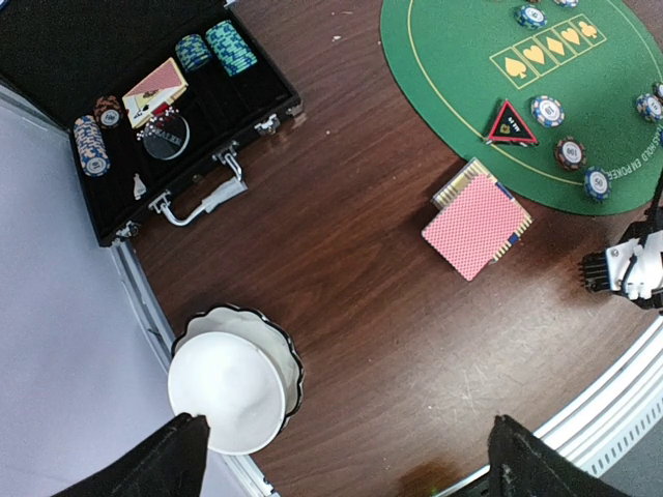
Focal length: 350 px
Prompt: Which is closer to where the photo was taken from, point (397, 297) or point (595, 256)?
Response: Point (595, 256).

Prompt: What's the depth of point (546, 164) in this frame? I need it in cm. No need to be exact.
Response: 34 cm.

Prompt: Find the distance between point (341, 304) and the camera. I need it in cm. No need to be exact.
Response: 35 cm.

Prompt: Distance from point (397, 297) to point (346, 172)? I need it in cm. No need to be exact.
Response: 14 cm.

